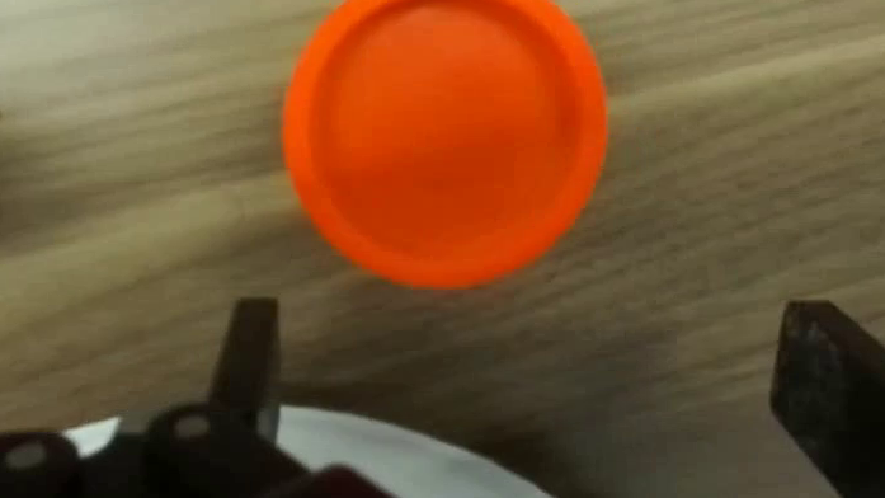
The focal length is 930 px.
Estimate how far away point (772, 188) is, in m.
0.202
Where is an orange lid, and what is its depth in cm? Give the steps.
Location: (445, 104)
Opposite edges: (283, 126), (606, 126)
Apparent size = 606 - 283 = 323 px
True size ≈ 5.0 cm
Distance = focal length * true size / apparent size = 930 * 5.0 / 323 = 14.4 cm
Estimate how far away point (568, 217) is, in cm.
14.8
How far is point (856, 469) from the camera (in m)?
0.135
